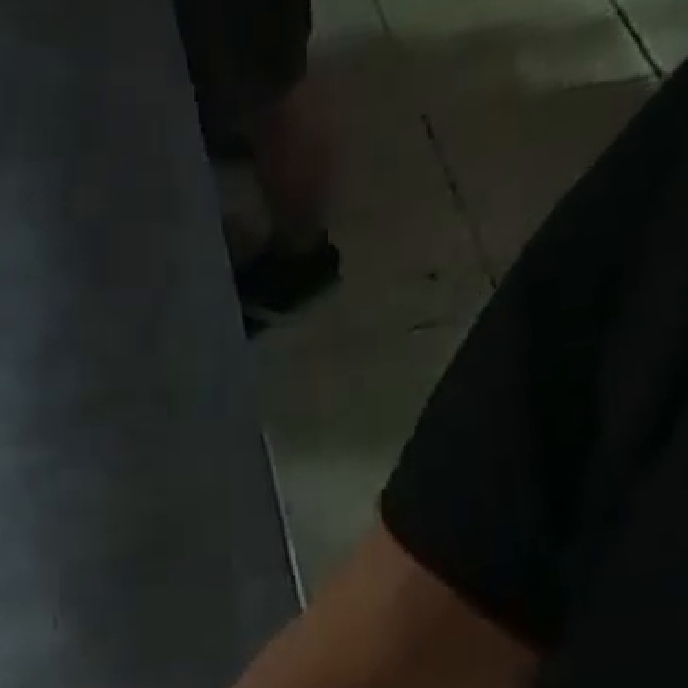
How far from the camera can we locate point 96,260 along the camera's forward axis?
0.804 m

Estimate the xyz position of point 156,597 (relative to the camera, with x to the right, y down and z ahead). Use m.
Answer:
(-0.097, 0.131, 0.645)

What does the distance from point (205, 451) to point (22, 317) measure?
16.4cm

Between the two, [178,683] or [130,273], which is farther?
[130,273]

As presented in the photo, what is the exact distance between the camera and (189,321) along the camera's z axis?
0.845 metres

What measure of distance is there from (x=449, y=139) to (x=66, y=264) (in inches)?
43.64

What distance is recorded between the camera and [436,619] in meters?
0.371

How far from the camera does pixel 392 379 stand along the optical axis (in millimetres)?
1694

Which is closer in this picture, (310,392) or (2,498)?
(2,498)

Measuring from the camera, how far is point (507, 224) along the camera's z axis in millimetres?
1812

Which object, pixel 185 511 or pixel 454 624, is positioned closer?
pixel 454 624

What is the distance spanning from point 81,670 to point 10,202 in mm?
328

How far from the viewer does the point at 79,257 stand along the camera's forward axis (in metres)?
0.802

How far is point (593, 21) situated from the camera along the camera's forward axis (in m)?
2.008

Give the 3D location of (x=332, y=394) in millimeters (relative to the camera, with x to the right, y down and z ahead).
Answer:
(-17, 67, 1683)

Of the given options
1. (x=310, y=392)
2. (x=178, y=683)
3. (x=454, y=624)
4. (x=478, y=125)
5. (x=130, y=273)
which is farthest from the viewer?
(x=478, y=125)

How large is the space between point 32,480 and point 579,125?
4.679 ft

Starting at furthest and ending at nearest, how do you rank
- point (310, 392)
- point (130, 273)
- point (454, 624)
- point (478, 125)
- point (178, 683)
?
point (478, 125) → point (310, 392) → point (130, 273) → point (178, 683) → point (454, 624)

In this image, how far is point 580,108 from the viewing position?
1963mm

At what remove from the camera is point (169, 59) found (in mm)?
977

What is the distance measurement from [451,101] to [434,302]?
1.054ft

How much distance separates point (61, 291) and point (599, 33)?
4.746ft

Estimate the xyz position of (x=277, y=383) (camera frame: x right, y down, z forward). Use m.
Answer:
(-0.090, 0.053, 1.675)
